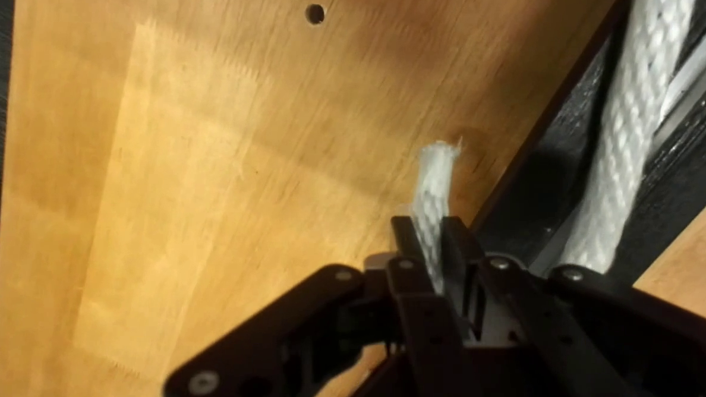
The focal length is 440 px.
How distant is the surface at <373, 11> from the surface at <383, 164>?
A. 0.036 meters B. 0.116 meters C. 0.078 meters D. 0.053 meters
C
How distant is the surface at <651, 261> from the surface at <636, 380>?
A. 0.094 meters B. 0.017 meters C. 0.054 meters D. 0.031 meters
A
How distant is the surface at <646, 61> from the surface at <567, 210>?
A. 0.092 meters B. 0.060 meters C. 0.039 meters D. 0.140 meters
B
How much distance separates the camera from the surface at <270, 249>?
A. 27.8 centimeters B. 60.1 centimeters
A
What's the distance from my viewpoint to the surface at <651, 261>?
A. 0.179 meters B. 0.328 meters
A
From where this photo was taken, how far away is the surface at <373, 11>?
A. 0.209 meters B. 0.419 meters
A
